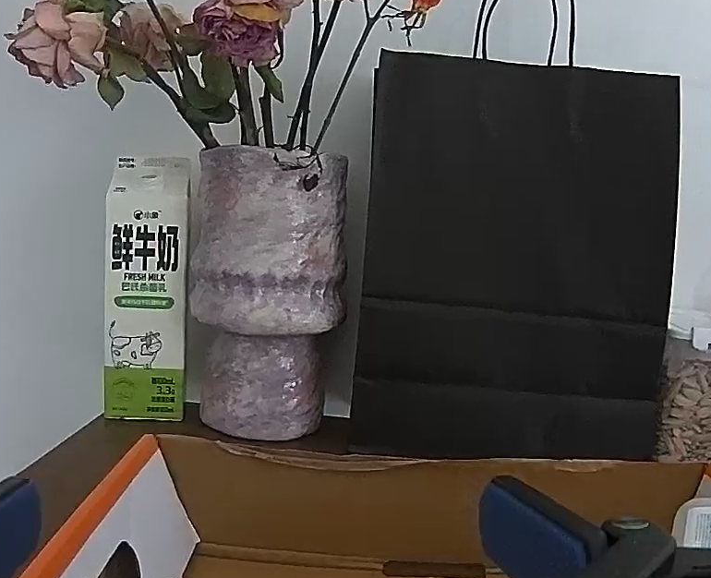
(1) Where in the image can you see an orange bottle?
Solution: orange bottle not found
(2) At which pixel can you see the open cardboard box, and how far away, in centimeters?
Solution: (358, 499), 36.7 cm
